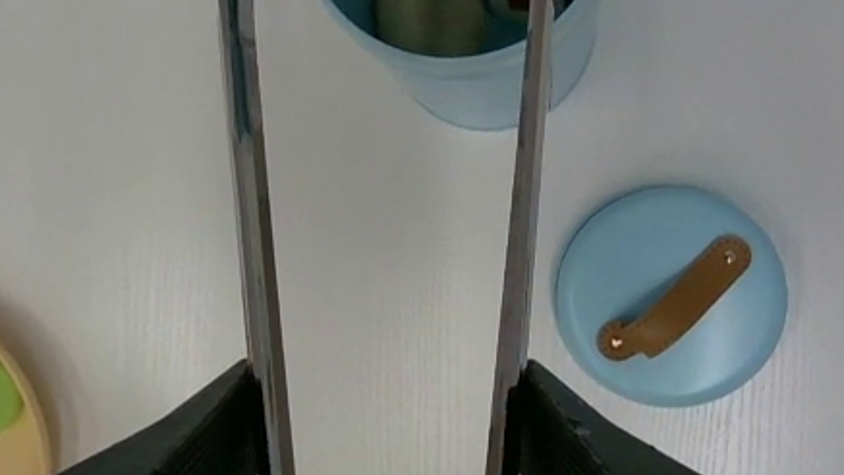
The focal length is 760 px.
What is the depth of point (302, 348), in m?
0.42
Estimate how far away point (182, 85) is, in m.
0.43
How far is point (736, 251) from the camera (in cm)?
35.0
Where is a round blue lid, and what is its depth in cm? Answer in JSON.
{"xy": [638, 263], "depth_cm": 36.4}
